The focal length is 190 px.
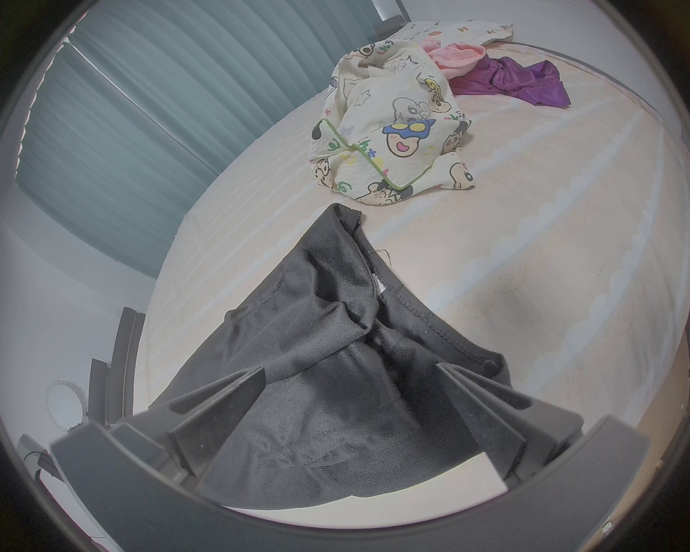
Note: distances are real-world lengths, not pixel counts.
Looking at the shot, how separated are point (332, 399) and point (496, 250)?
0.153 metres

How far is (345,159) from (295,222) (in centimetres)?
10.5

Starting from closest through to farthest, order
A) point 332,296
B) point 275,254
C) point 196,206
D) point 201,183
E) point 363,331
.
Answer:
point 363,331 → point 332,296 → point 275,254 → point 196,206 → point 201,183

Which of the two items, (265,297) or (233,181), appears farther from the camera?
(233,181)

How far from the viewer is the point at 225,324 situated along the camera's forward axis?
20.6 centimetres

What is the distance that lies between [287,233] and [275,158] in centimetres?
34.8

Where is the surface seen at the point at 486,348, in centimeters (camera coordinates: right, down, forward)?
(8.3, 4.2, 8.9)

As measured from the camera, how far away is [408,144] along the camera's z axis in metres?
0.134

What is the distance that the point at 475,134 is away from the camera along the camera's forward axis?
0.155 m

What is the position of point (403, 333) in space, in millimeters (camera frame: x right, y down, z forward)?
(38, 36, 113)

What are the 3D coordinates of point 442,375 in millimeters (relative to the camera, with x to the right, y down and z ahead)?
(49, 49, 79)

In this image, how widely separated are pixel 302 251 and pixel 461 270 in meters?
0.132

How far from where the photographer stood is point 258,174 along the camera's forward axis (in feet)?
1.437

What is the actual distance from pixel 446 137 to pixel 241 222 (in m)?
0.361

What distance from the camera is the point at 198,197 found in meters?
1.277

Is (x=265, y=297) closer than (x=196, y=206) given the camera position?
Yes

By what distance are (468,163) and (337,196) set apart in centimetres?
14.8

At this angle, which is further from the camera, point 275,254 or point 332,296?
point 275,254

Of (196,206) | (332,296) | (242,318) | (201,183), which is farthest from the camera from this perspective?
(201,183)

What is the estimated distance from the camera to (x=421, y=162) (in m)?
0.142

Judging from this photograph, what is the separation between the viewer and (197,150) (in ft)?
3.271

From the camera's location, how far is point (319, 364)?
0.124m

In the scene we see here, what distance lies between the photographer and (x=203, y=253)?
1.277 ft
